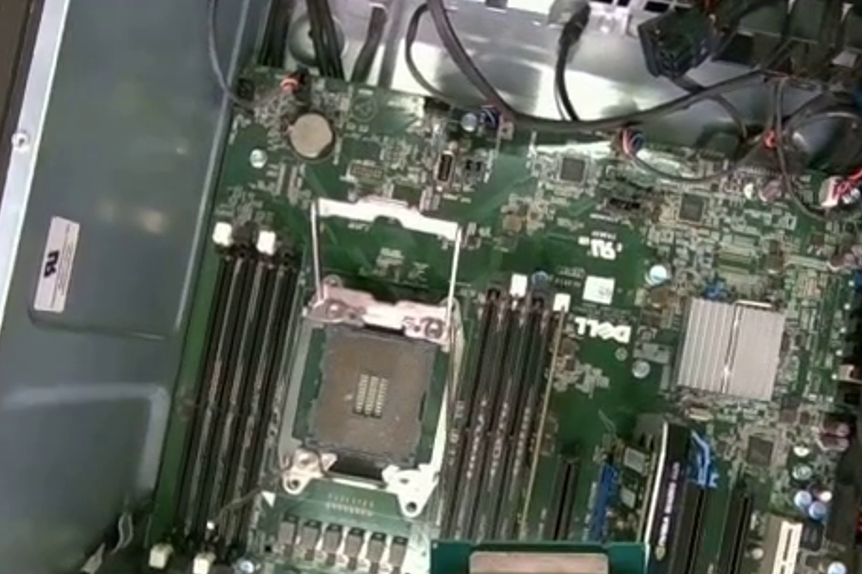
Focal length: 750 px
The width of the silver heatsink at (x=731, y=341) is 1.7 inches.
